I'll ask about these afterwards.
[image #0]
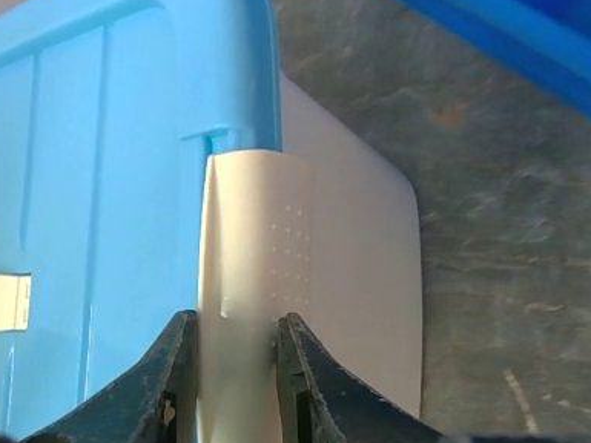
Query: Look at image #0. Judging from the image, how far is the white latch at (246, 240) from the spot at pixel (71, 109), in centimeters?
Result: about 10.2 cm
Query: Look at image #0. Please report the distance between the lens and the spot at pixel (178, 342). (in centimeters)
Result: about 11.9 cm
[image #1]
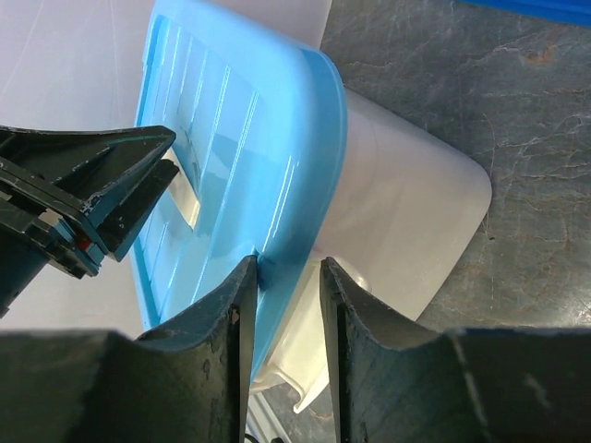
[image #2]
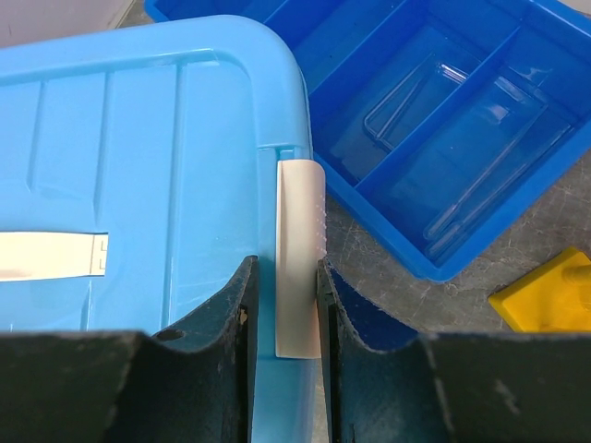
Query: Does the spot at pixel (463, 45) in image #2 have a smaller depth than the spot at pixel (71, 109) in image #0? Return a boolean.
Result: false
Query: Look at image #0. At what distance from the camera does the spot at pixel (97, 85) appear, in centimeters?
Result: about 20.0 cm
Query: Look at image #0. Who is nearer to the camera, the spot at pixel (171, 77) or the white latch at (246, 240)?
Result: the white latch at (246, 240)
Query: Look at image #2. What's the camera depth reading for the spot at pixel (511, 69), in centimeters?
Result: about 29.9 cm
